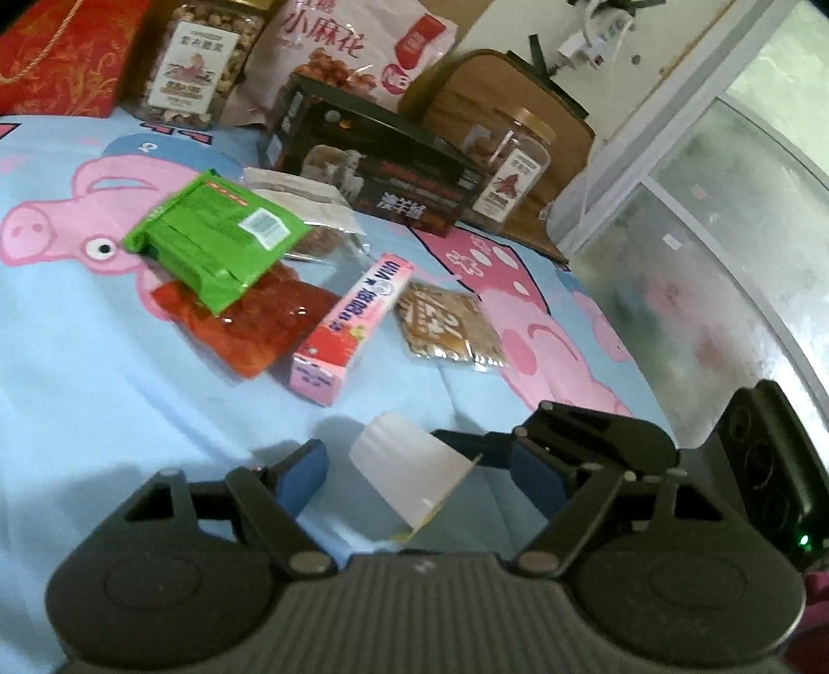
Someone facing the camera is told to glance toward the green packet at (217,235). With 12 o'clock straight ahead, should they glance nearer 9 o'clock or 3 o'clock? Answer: 3 o'clock
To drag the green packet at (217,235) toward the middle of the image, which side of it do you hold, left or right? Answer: right
